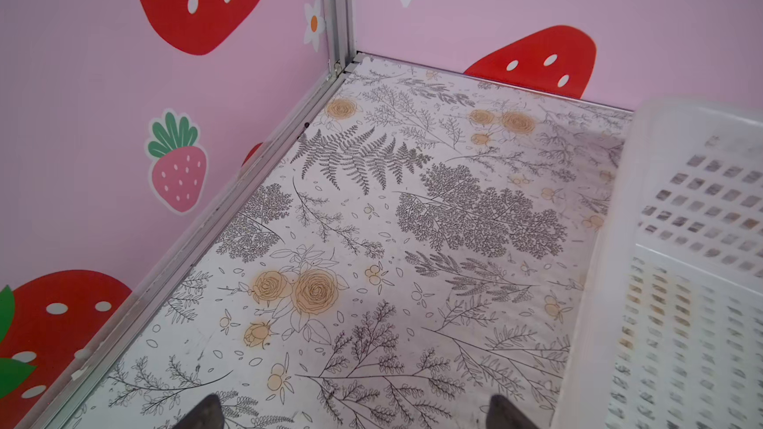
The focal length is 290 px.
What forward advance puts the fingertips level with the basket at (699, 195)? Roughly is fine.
14 cm
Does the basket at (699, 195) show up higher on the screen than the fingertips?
Yes
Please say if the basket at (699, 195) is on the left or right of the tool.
Right
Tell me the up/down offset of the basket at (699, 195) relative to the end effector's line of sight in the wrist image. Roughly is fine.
Up 2 cm
